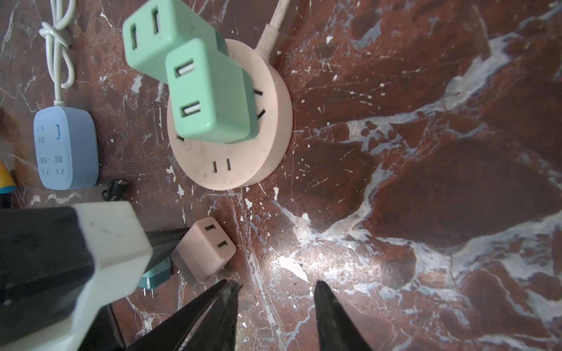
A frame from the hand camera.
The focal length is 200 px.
Which half of a non-mirrored copy of this photo contains the teal plug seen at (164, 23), right or left? left
In a re-render with exponential distance fog, which would show weaker contrast, the round pink power strip or the teal plug? the round pink power strip
With a depth crop keeping only points closer than some threshold, which of the round pink power strip or the teal plug could be kept while the other is removed? the teal plug
If the items were numbered upward starting from the bottom of the picture, which of the round pink power strip or the teal plug gets the smaller number? the round pink power strip
Measuring distance in pixels from the image's bottom edge, which of the round pink power strip or the teal plug is farther? the teal plug
Suppose the teal plug stays put and the gripper edges right from the camera's view. Does the gap between them shrink? no
